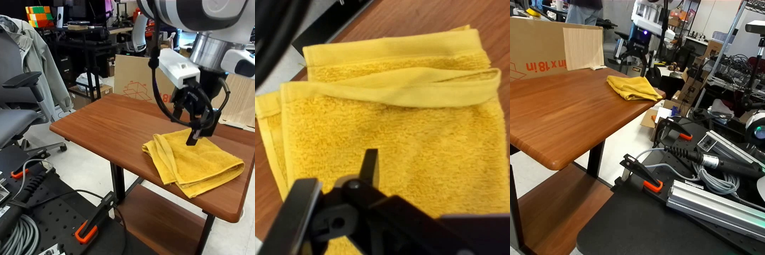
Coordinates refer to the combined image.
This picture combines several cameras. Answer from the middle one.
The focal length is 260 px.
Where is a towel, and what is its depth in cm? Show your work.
Location: (405, 141)
Edge pixels: (262, 140), (503, 117)
Apparent size = sqrt((503 - 262)^2 + (140 - 117)^2) = 242 px
Physical size: about 18.4 cm
Depth = focal length * physical size / apparent size = 260 * 18.4 / 242 = 19.8 cm
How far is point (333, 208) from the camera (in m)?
0.105
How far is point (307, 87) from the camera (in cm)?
18.7
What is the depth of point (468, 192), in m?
0.209
